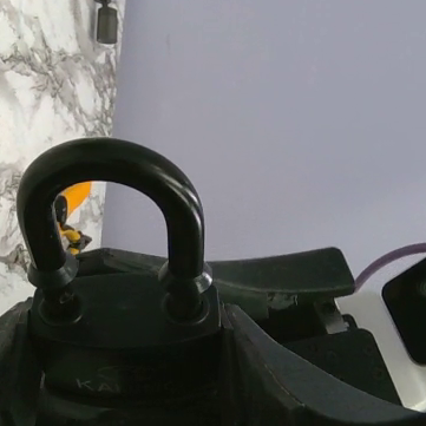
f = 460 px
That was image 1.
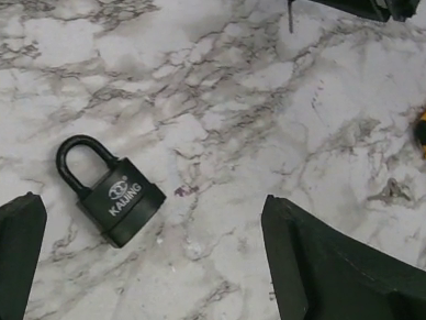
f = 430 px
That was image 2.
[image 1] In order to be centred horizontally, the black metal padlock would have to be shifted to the right.
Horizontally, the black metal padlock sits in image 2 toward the left.
